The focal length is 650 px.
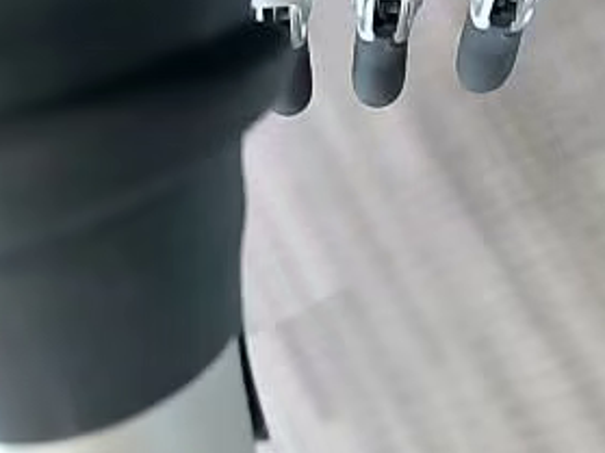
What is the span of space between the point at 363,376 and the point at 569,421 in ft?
0.786

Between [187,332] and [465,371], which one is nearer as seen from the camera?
[187,332]

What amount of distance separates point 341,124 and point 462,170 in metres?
0.155

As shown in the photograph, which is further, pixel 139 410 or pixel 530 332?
pixel 530 332

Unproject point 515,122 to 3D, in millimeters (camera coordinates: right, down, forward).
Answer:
(201, -98, 610)

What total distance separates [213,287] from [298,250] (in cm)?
75.3

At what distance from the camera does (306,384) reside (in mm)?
871

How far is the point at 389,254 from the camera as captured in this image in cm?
74.0

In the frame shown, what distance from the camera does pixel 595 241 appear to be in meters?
0.593

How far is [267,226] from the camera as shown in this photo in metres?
0.849

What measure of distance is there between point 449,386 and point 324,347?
0.169 meters

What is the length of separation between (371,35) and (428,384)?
0.628 m

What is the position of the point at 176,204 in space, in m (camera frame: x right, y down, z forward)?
(-0.012, -0.002, 0.064)

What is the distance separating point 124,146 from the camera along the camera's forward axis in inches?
2.23

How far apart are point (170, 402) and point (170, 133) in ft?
0.095

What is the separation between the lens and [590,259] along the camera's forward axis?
598 millimetres

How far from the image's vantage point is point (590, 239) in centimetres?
59.4

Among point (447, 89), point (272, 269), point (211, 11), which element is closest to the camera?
point (211, 11)

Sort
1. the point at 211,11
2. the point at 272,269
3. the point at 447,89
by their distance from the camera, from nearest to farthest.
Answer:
the point at 211,11 < the point at 447,89 < the point at 272,269

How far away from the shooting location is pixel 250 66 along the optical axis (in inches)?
2.59

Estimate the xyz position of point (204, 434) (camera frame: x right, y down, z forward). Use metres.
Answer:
(-0.010, 0.022, 0.076)

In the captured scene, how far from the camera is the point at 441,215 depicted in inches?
27.00

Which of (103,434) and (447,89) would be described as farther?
(447,89)
